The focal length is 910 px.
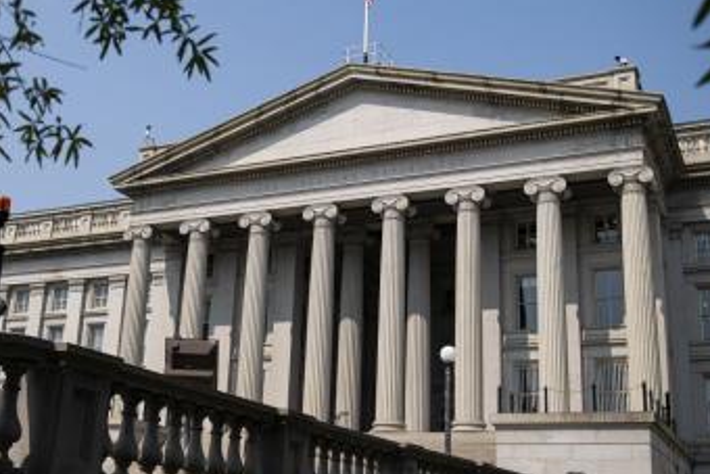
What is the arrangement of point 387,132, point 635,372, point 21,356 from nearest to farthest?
point 21,356
point 635,372
point 387,132

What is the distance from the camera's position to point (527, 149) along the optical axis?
3889 centimetres

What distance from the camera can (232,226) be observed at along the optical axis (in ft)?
152

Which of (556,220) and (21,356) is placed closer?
(21,356)

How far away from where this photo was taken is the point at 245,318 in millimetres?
42665

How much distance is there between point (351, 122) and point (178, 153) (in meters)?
9.38

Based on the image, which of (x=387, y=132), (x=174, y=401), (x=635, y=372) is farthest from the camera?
(x=387, y=132)

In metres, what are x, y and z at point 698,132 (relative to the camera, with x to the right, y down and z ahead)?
(15.81, -4.86, 43.59)

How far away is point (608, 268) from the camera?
135 feet

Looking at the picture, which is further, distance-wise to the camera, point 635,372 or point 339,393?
point 339,393

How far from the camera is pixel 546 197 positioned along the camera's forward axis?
38.0m

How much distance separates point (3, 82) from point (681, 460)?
3602cm

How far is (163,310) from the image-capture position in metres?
49.0

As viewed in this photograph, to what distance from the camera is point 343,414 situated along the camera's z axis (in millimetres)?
41932

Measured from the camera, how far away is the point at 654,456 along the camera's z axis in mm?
31339

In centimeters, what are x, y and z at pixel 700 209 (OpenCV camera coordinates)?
(1549, -125, 4258)

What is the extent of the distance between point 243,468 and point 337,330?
122 feet

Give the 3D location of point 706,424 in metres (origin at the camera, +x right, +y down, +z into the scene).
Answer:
(14.98, 8.02, 40.79)

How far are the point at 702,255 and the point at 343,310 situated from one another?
1639 centimetres

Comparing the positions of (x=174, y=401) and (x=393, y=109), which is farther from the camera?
(x=393, y=109)

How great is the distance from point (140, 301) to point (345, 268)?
34.4 ft

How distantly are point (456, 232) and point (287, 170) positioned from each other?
8507 millimetres

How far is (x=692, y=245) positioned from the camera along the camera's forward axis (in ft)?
140
